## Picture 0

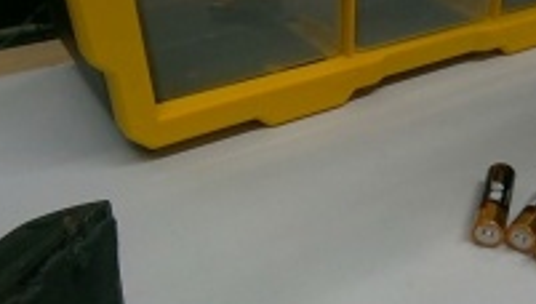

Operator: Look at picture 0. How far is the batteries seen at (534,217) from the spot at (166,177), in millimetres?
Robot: 175
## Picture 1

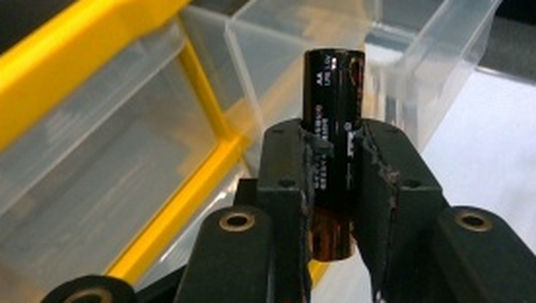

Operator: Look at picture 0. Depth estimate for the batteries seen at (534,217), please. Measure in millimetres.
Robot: 234
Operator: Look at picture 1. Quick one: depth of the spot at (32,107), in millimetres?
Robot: 132
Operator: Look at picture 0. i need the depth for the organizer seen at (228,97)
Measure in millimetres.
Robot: 313
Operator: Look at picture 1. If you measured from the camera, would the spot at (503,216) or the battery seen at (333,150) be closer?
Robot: battery seen at (333,150)
